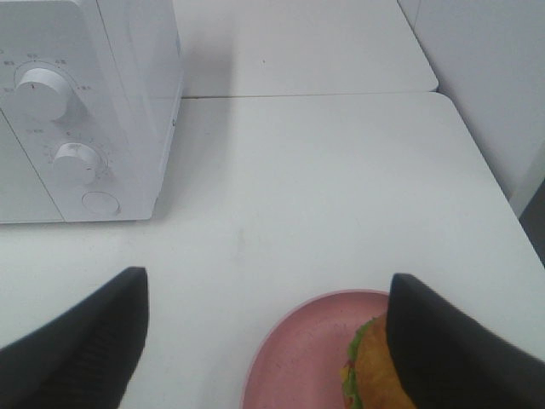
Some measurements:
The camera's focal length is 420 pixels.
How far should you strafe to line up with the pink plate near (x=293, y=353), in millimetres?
16 mm to the right, roughly.

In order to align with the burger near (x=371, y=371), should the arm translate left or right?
Looks like right.

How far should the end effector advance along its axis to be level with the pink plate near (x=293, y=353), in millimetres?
The pink plate near (x=293, y=353): 187 mm.

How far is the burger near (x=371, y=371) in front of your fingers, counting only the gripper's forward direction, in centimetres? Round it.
About 12 cm along the axis.

